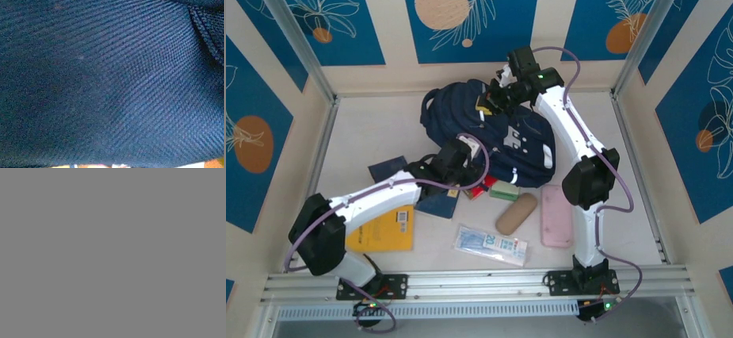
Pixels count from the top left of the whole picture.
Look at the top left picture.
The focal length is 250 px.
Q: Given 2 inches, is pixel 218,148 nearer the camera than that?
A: no
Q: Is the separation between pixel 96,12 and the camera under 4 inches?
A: yes
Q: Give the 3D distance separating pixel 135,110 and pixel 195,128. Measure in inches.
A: roughly 0.6 inches
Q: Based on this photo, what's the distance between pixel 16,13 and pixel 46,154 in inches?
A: roughly 1.3 inches
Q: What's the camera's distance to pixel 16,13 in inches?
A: roughly 2.2 inches
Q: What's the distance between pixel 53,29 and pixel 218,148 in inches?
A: roughly 2.0 inches
